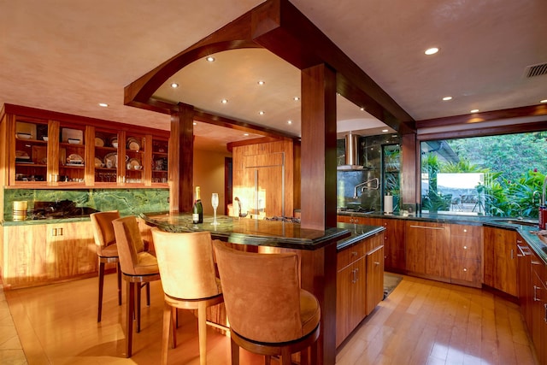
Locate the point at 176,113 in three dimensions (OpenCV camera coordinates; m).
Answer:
(-1.25, -0.89, 3.36)

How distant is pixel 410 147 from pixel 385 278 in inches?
89.8

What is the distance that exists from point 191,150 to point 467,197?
4.42 m

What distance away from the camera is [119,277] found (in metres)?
2.99

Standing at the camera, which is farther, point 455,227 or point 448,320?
point 455,227

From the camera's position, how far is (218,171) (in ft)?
29.5

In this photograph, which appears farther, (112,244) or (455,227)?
(455,227)

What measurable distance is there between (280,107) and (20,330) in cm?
375

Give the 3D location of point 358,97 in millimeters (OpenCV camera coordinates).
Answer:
(897, -892, 2758)

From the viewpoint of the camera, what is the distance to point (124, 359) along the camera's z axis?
6.71ft

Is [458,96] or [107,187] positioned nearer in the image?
[458,96]

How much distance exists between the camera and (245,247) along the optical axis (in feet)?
7.25

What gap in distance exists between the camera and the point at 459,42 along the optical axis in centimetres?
201

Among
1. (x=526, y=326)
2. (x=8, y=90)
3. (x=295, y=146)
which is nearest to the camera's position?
(x=526, y=326)

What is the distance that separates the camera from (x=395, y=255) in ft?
13.6

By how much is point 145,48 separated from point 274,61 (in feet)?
3.53

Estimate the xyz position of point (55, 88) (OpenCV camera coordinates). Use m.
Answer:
(-2.51, -1.08, 3.01)

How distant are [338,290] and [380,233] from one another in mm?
1065

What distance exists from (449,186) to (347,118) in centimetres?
210

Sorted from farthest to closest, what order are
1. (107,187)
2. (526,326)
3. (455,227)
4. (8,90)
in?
(107,187)
(455,227)
(8,90)
(526,326)

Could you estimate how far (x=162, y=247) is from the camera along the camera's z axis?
5.47 feet

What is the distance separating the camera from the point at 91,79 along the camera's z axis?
275cm

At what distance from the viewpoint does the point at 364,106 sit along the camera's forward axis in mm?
3055
